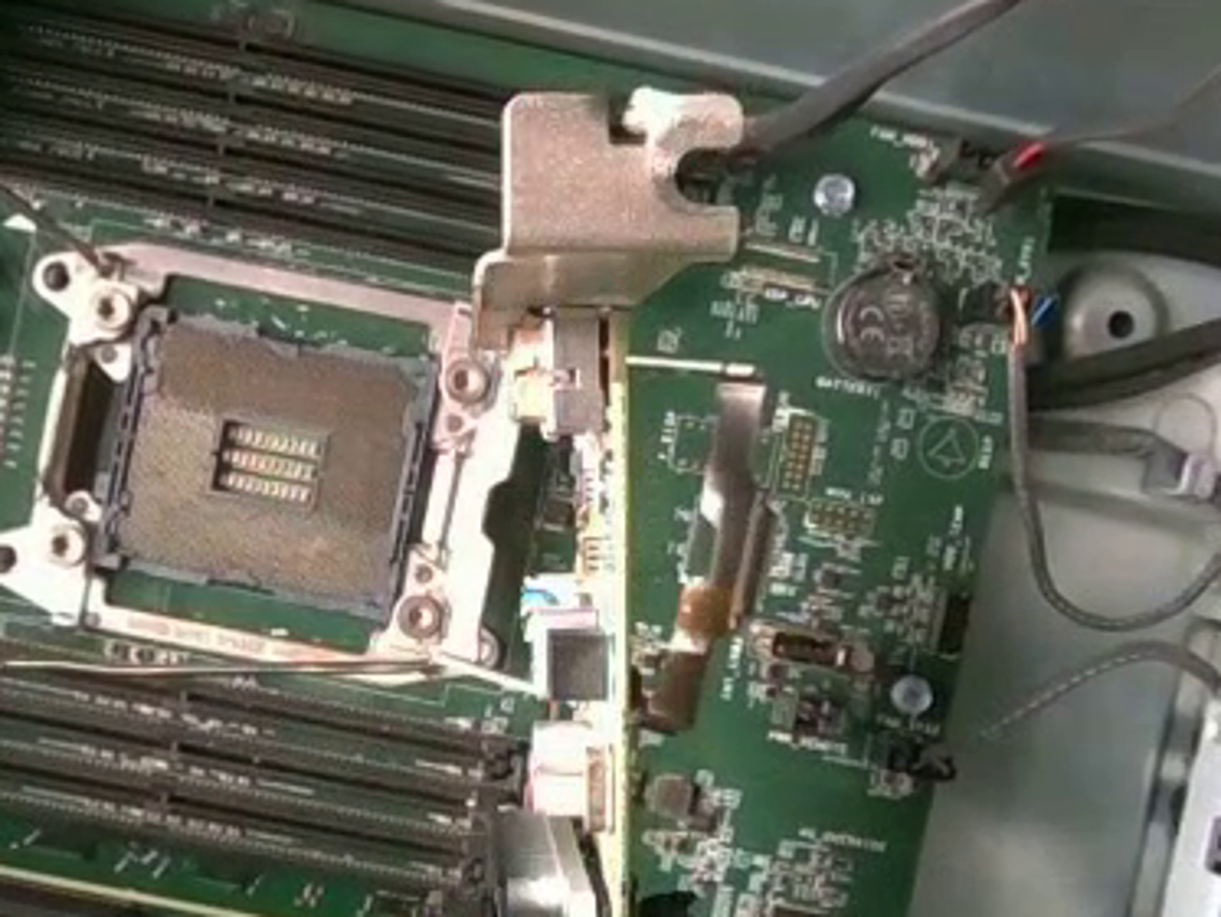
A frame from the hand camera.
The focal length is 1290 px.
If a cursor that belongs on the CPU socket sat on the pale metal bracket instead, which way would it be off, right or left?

Right

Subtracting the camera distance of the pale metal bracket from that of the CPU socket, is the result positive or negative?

Positive

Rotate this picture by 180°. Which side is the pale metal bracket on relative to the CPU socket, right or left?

Left

